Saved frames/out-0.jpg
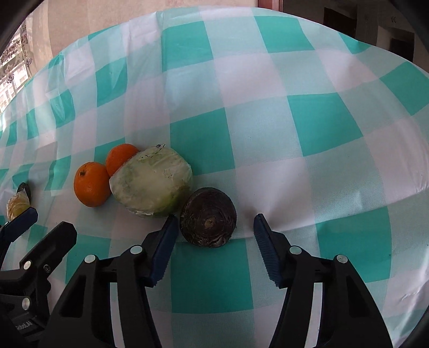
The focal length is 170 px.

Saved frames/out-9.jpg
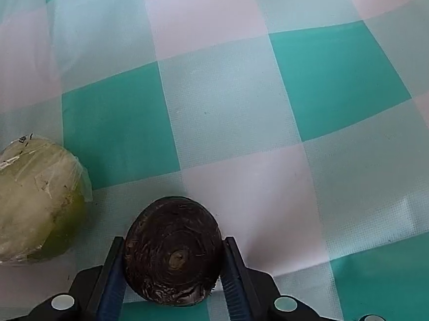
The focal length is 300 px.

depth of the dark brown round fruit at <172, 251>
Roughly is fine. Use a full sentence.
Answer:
The dark brown round fruit at <172, 251> has a depth from the camera of 4 inches.
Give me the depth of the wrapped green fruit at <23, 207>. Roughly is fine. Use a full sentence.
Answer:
In this image, the depth of the wrapped green fruit at <23, 207> is roughly 4 inches.
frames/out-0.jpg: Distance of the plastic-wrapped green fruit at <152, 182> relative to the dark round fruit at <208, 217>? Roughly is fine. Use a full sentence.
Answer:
The actual distance between the dark round fruit at <208, 217> and the plastic-wrapped green fruit at <152, 182> is close to 2 inches.
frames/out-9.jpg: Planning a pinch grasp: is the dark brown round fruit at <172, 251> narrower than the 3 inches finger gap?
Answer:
Yes
